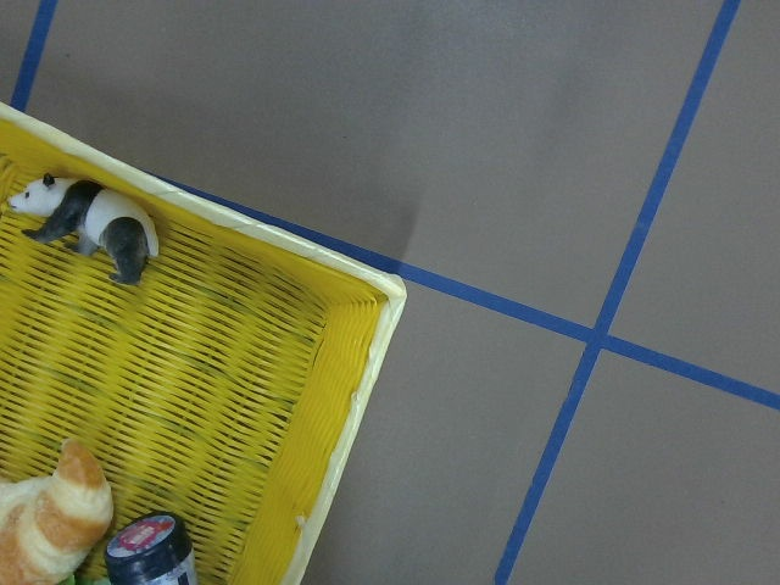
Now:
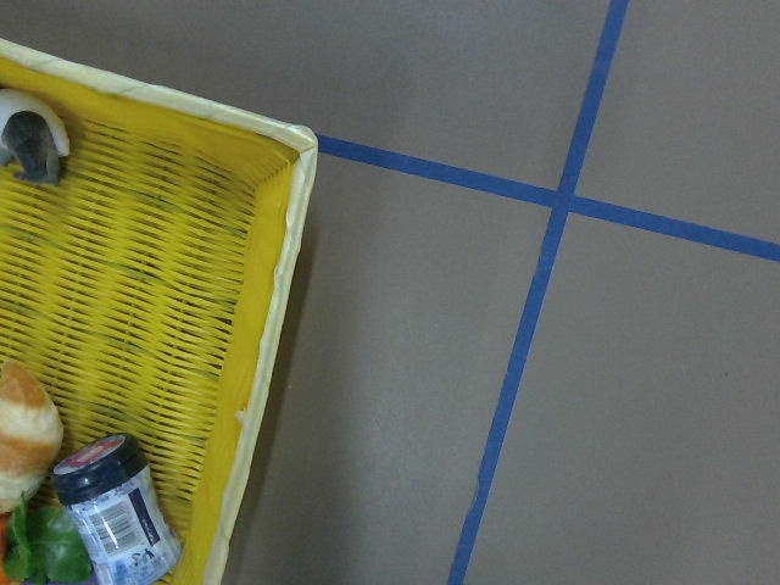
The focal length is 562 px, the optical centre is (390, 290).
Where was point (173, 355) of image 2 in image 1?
[227, 443]
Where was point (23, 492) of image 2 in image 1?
[72, 566]
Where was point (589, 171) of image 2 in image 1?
[621, 315]
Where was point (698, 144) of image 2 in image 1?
[717, 303]
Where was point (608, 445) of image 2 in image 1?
[611, 556]
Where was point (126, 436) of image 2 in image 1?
[174, 518]
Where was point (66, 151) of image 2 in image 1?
[156, 254]
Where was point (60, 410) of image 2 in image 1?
[111, 485]
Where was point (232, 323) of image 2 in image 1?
[287, 420]
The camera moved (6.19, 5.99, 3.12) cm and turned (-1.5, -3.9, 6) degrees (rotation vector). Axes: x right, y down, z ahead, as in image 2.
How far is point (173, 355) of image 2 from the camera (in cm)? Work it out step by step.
Match in image 1: (227, 443)
Lens distortion: small
With the camera's turn undone = (227, 443) rotated by (1.5, 3.9, -6) degrees = (284, 439)
Shift in x = 284 - 173 = 111 px
Pixels from centre = 284 - 390 = -106 px
Depth = (focal length × move right - pixels from centre × move ahead) / shift = (562 × 6.19 - (-106) × 3.12) / 111 = (3478.78 - (-330.72)) / 111 = 3809.5 / 111 = 34.3 cm
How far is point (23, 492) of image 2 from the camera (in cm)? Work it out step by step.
Match in image 1: (72, 566)
Lens distortion: small
With the camera's turn undone = (72, 566) rotated by (1.5, 3.9, -6) degrees = (152, 567)
Shift in x = 152 - 23 = 129 px
Pixels from centre = 152 - 390 = -238 px
Depth = (focal length × move right - pixels from centre × move ahead) / shift = (562 × 6.19 - (-238) × 3.12) / 129 = (3478.78 - (-742.56)) / 129 = 4221.34 / 129 = 32.7 cm
